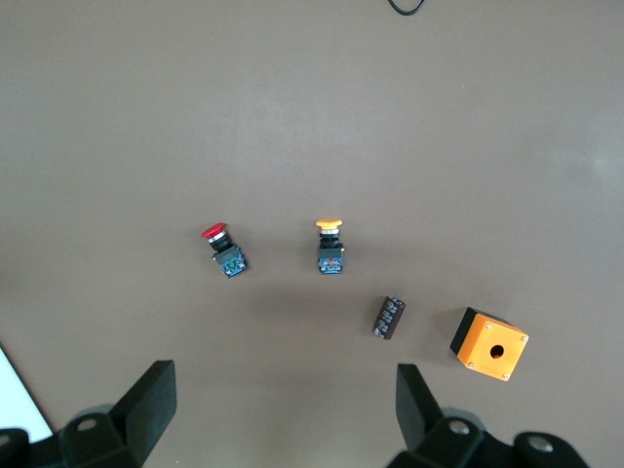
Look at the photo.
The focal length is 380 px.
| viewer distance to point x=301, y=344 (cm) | 61 |
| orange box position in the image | x=489, y=345 |
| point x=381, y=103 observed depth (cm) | 56 |
